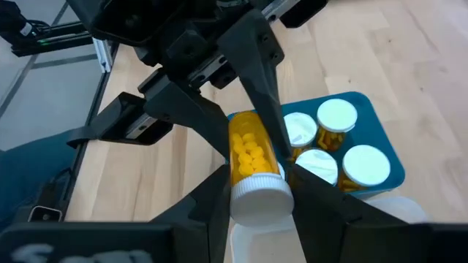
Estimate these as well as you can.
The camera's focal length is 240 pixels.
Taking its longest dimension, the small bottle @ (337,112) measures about 6.5 centimetres.
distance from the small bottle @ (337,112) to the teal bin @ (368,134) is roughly 4.2 centimetres
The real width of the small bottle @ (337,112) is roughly 3.9 centimetres.
